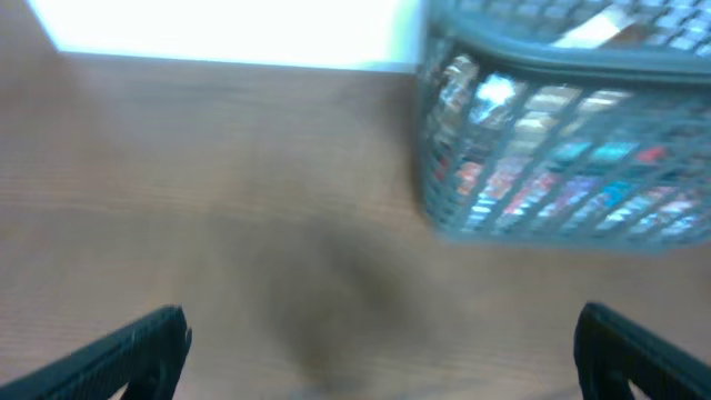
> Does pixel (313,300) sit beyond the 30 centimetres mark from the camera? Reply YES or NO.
YES
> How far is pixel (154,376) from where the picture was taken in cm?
8.7 centimetres
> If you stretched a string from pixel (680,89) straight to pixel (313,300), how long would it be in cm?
35.4 centimetres
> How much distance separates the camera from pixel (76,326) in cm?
35.9 centimetres
